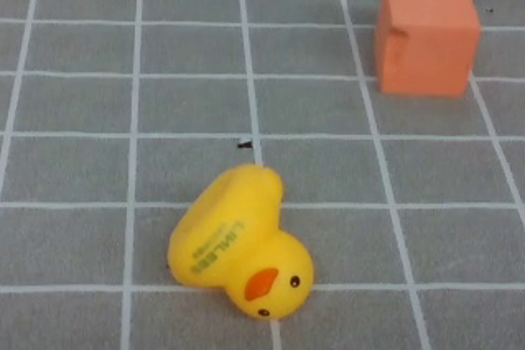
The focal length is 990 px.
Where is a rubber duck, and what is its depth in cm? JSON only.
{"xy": [227, 245], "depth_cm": 32.6}
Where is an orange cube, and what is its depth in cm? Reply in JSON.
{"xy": [428, 20], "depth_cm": 41.1}
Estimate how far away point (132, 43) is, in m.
0.450
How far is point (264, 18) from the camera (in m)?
0.469
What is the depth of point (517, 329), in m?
0.336
